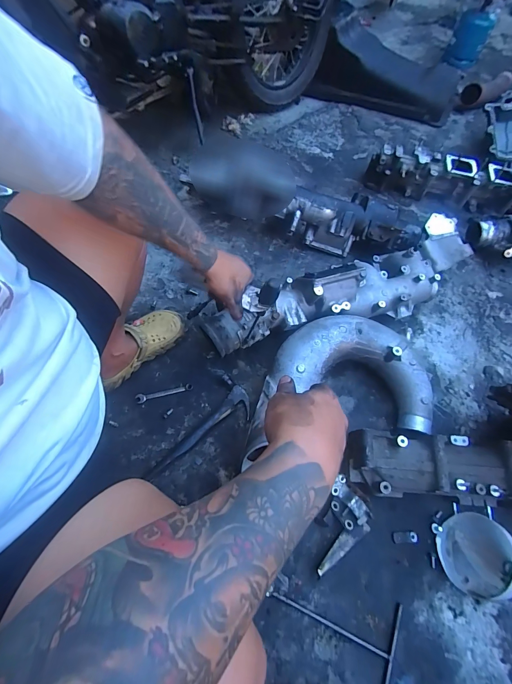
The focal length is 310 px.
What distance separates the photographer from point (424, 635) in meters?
0.602

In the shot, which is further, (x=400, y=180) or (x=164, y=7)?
(x=400, y=180)

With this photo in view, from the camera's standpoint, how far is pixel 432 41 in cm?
194.2

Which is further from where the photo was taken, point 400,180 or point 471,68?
point 471,68

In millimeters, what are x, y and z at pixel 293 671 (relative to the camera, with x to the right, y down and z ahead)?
(69, 599, 573)

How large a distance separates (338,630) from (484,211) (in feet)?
4.480

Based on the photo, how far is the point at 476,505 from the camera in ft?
2.212

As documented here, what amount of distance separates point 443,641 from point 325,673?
0.234m

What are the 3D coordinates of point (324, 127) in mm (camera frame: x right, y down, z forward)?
(300, -943, 1384)

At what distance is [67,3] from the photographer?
2.662ft

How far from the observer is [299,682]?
0.564 m

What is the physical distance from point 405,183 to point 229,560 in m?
1.351

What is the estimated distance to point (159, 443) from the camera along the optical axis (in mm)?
747

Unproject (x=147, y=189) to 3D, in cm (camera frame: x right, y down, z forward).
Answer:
(-13.3, -18.7, 38.6)

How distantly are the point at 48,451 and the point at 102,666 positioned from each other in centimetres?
18.1

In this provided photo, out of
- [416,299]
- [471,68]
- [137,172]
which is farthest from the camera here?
[471,68]

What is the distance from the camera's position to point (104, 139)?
1.086 feet

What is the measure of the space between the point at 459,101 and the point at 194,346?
1.800 meters

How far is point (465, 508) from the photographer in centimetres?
67.7

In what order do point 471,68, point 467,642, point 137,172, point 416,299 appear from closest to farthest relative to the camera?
1. point 137,172
2. point 467,642
3. point 416,299
4. point 471,68

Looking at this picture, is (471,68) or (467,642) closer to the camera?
(467,642)

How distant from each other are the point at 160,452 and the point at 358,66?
1822mm

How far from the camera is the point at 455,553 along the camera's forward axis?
0.668 metres
